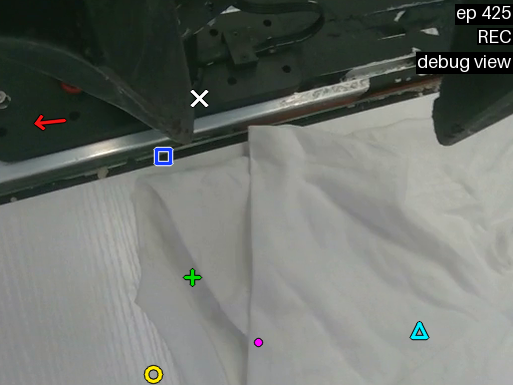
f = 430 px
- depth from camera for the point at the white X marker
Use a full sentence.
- As far as I can tell, the point at the white X marker is 28.8 cm from the camera.
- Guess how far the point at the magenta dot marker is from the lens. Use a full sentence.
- The distance between the lens and the point at the magenta dot marker is 24.8 cm.
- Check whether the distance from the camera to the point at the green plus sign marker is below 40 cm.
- Yes.
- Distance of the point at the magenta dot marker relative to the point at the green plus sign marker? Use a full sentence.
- The direct distance between the point at the green plus sign marker and the point at the magenta dot marker works out to 5.3 cm.
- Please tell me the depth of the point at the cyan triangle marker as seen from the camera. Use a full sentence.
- The depth at the point at the cyan triangle marker is 25.9 cm.
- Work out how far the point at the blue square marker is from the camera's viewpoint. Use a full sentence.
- In this image, the depth of the point at the blue square marker is roughly 28.0 cm.
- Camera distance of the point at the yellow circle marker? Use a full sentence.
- Measured from the camera, the point at the yellow circle marker is 23.8 cm away.
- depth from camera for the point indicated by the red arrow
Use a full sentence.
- Measured from the camera, the point indicated by the red arrow is 27.1 cm away.
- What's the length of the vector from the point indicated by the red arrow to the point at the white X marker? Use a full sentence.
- The real-world distance between the point indicated by the red arrow and the point at the white X marker is approximately 9.9 cm.
